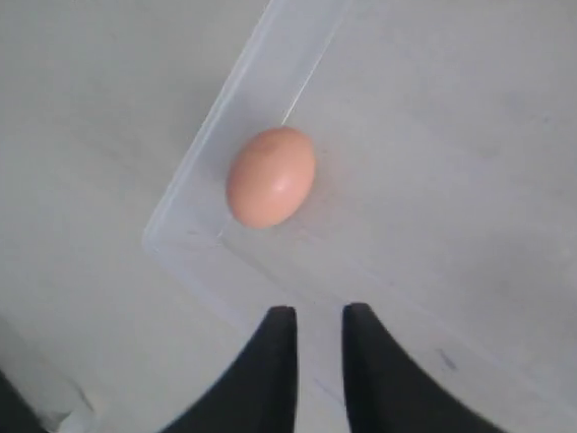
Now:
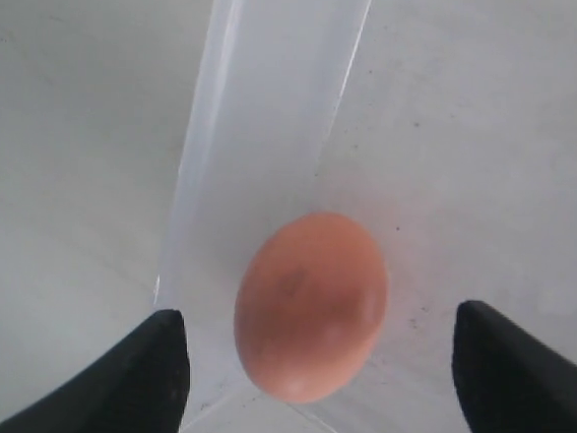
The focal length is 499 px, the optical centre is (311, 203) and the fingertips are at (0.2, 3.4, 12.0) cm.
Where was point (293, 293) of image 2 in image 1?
[268, 154]
